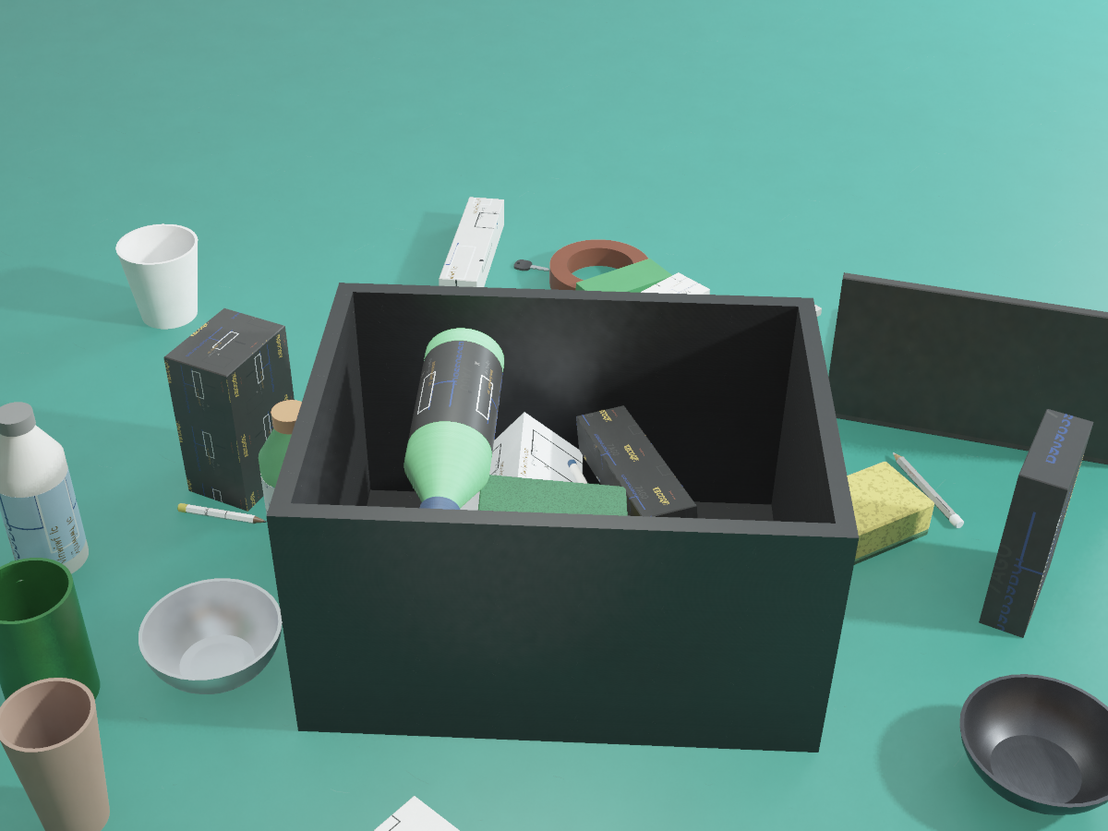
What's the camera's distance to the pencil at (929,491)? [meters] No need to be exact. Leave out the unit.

1.3

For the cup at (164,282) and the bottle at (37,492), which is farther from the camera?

cup

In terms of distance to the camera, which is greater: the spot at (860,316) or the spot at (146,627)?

spot at (860,316)

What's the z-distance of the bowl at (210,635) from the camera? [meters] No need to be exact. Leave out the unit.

1.2

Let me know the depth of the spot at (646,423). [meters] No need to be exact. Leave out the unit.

1.3

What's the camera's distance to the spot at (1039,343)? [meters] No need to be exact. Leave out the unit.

1.3

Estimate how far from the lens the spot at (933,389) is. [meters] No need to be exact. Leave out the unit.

1.4

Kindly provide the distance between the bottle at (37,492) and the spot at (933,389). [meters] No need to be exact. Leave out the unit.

0.8

